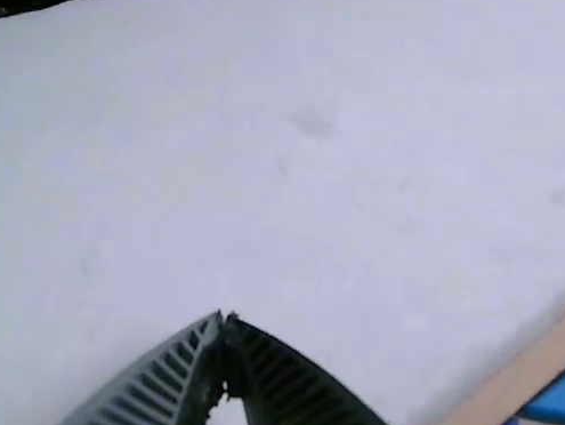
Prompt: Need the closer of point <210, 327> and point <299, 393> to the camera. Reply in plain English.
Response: Out of point <210, 327> and point <299, 393>, closest to the camera is point <299, 393>.

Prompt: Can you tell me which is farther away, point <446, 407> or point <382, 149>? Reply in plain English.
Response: Seen from the camera, of point <446, 407> and point <382, 149> the further one is point <382, 149>.

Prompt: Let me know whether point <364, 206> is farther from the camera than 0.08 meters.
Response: yes

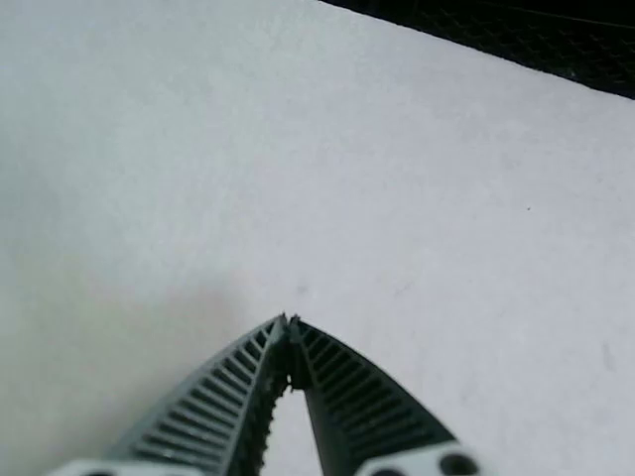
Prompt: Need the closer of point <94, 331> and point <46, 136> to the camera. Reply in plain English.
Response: Out of point <94, 331> and point <46, 136>, closest to the camera is point <94, 331>.

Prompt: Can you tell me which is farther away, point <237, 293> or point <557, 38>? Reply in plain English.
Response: Seen from the camera, of point <237, 293> and point <557, 38> the further one is point <557, 38>.

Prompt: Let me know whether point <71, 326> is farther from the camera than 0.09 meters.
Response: yes

